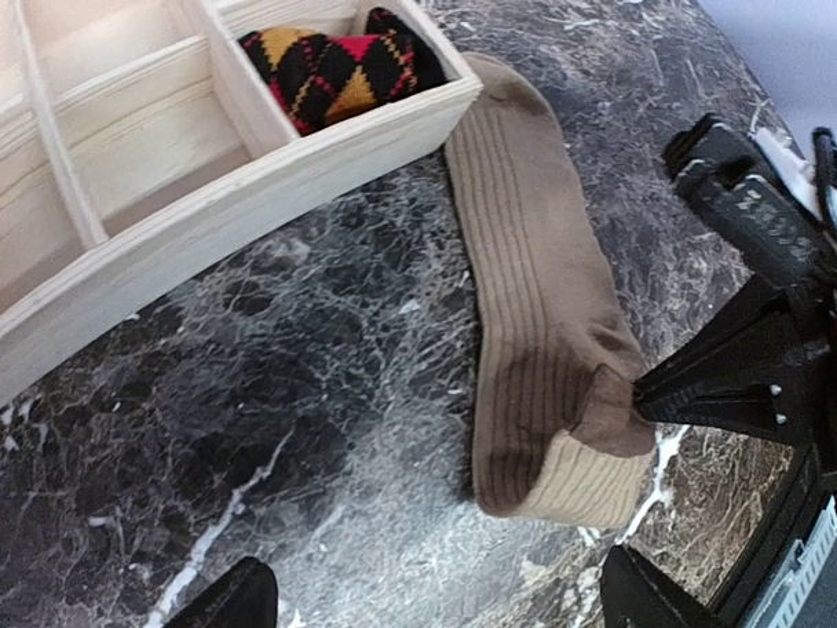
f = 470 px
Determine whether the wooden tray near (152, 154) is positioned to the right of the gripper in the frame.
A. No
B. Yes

A.

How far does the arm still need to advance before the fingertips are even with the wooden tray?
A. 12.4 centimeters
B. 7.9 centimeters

A.

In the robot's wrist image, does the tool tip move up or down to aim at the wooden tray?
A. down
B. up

B.

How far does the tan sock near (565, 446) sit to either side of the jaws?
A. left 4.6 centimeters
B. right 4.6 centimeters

B.

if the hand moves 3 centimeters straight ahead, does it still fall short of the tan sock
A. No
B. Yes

B.

